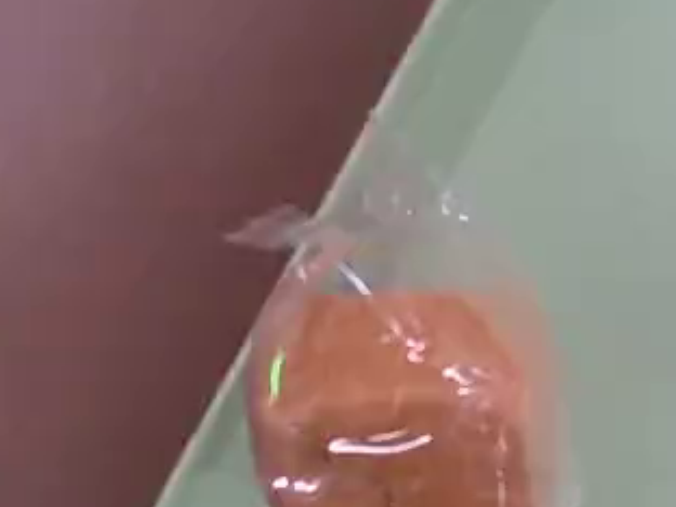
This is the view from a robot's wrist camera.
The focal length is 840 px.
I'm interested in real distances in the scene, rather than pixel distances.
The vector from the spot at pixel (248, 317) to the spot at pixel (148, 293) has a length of 3 cm.
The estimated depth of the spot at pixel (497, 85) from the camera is 23 cm.
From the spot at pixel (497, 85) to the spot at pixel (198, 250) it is 10 cm.
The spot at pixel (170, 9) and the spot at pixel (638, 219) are 14 cm apart.
